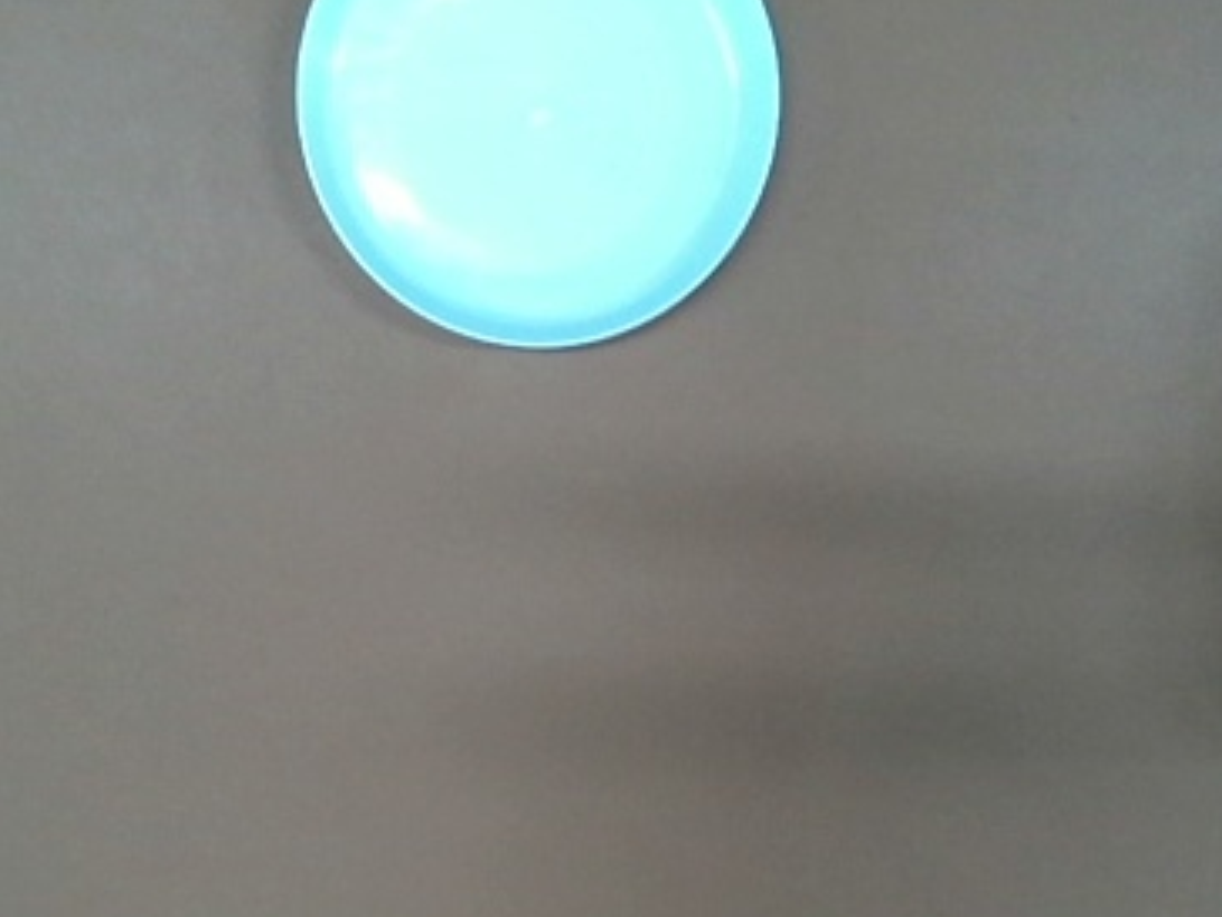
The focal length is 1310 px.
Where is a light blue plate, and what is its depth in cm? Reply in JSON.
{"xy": [538, 68], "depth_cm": 50.6}
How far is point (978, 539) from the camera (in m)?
0.556
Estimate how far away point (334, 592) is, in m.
0.546
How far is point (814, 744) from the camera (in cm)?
57.0
